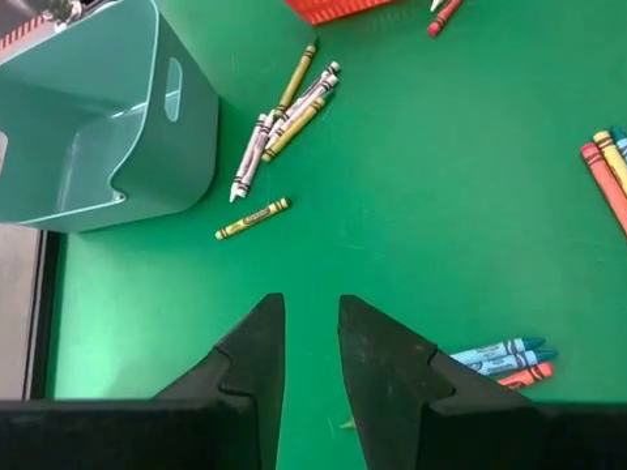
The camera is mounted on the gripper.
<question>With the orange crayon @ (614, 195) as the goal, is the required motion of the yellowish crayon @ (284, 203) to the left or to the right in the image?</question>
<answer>Right.</answer>
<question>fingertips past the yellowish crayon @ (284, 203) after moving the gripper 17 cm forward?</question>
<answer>Nope.</answer>
